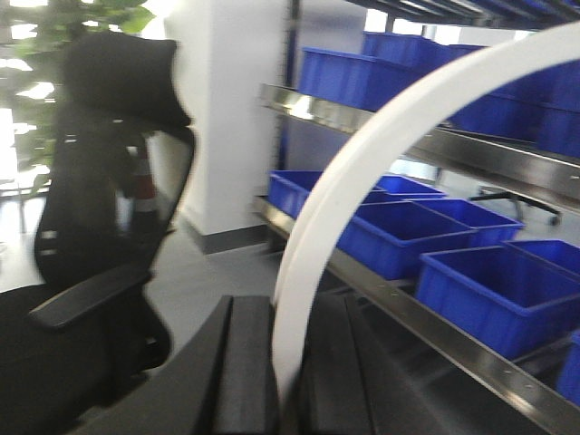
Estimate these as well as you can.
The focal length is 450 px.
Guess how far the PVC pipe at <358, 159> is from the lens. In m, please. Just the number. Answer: 0.09
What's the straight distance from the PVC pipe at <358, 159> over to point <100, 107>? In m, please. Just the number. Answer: 1.23
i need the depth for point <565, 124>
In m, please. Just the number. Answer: 1.41
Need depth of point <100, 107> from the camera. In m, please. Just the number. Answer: 1.19
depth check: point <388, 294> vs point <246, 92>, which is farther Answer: point <246, 92>
